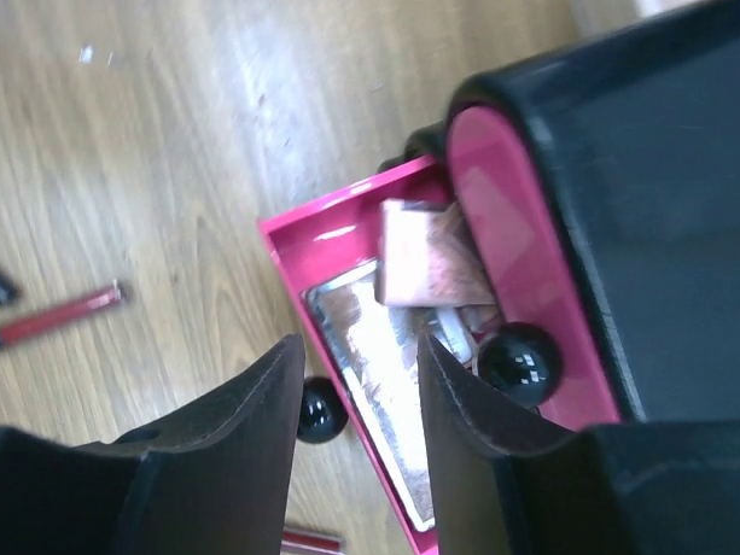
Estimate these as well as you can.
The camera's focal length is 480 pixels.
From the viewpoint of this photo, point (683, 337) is 144 millimetres away.
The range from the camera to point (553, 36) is 339 millimetres.
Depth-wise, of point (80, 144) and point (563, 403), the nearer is point (563, 403).
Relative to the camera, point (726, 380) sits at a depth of 148 millimetres.
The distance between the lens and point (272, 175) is 299 millimetres.
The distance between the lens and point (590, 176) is 139 millimetres.
